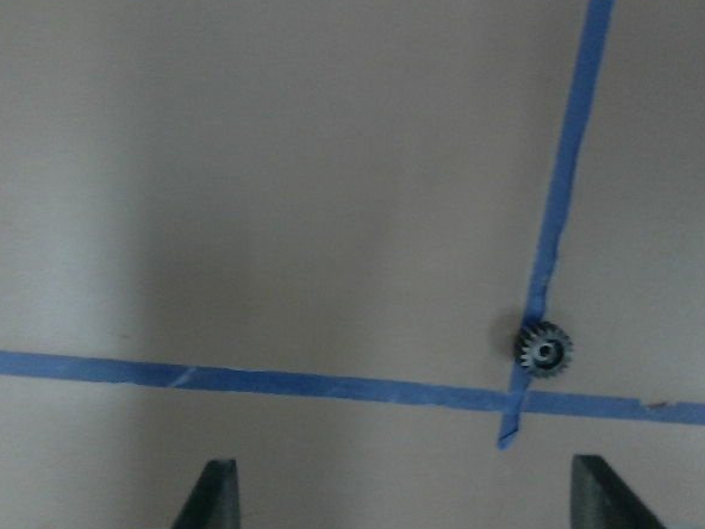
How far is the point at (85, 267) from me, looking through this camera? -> around 8.5 in
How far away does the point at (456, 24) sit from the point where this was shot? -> around 8.1 in
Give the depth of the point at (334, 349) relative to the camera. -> around 8.9 in
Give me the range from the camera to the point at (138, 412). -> around 8.9 in
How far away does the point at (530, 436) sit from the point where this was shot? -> around 9.3 in
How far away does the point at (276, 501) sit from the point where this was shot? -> around 9.3 in
